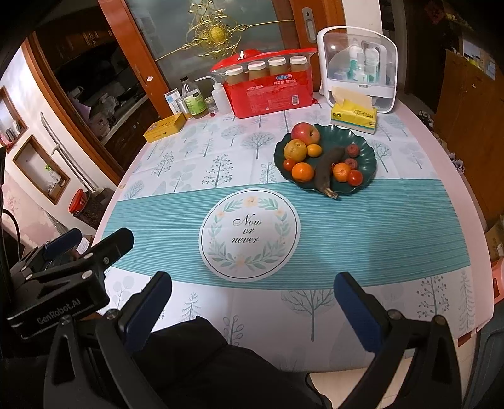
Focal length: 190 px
Query: Which direction, left or right, would you tug the dark green scalloped plate at (x=367, y=148) to get it nearer the middle of the image?
Result: left
Query: If the dark green scalloped plate at (x=367, y=148) were slid sideways to the nearer side edge of the photo, which edge would it reach, right or left?
Result: right
